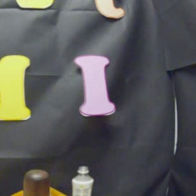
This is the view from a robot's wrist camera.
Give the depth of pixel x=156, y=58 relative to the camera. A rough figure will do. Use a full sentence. From where the picture was taken, pixel x=156, y=58 is about 105 centimeters away.
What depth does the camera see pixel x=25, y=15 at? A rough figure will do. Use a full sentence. The z-distance from the camera to pixel x=25, y=15 is 84 centimeters.
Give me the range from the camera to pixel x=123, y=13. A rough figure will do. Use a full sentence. From where the picture was taken, pixel x=123, y=13 is about 104 centimeters away.
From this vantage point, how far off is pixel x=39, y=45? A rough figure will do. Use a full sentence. The camera is separated from pixel x=39, y=45 by 85 centimeters.
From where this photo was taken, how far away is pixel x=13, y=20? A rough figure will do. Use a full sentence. The camera sees pixel x=13, y=20 at a depth of 81 centimeters.
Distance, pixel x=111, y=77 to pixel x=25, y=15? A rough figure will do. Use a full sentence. In the real scene, pixel x=111, y=77 and pixel x=25, y=15 are separated by 51 centimeters, point to point.
